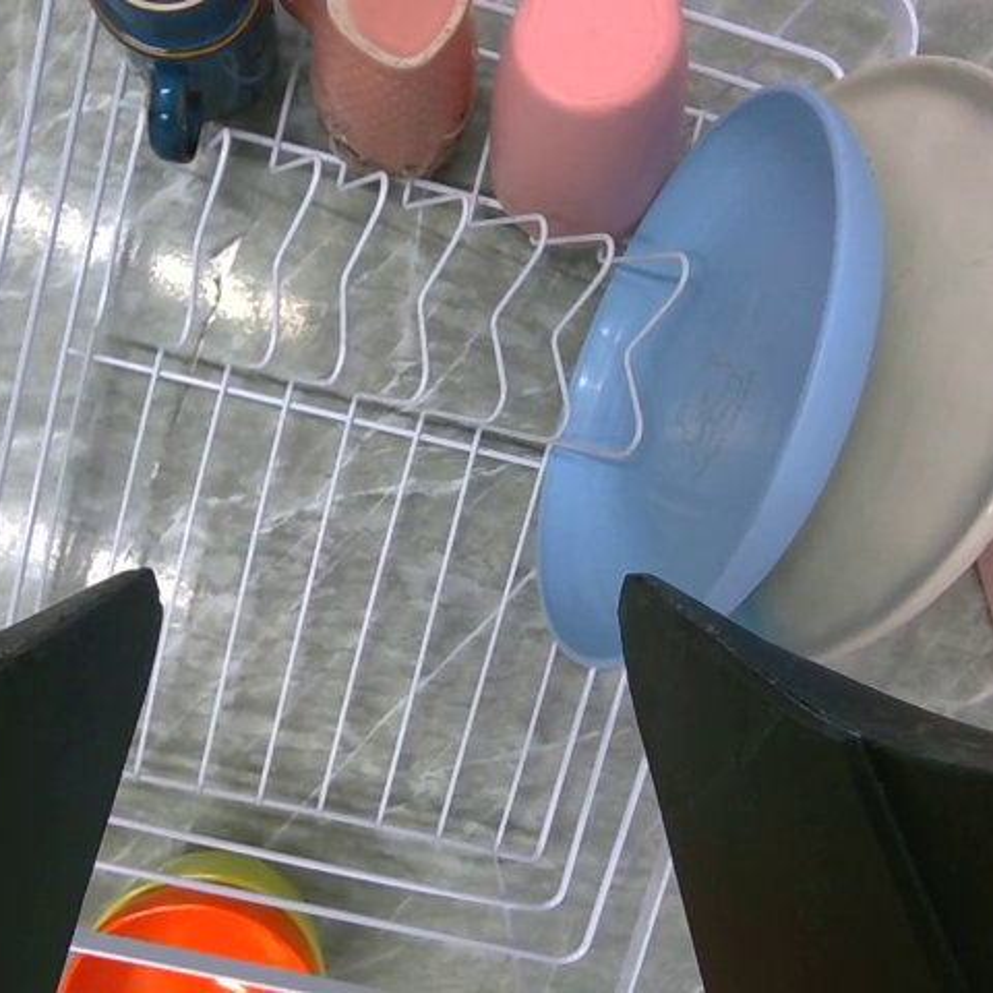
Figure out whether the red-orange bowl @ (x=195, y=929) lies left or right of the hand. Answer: Left, no doubt.
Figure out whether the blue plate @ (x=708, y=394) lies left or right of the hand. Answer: Right, no doubt.
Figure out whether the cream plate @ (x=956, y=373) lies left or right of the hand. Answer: Right, no doubt.
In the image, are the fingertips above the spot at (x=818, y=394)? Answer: No.
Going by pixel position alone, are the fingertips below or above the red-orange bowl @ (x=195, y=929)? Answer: The fingertips appear above the red-orange bowl @ (x=195, y=929) in the photo.
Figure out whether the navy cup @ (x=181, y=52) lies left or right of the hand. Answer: Left, no doubt.
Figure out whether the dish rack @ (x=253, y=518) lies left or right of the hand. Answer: Left, no doubt.
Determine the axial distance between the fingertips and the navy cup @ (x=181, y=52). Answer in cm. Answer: Around 22.5 centimeters forward.
